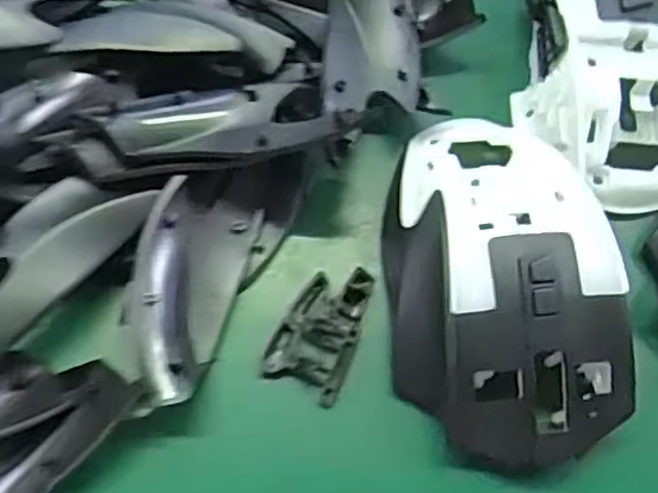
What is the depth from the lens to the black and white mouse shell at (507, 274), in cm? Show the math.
Opposite edges: (507, 125), (507, 472)
Physical size across the line of sight ≈ 11.0 cm
Size in the image = 472 - 125 = 347 px
Focal length ≈ 710 px
Distance = focal length · physical size / size in the image = 710 · 11.0 / 347 = 22.5 cm
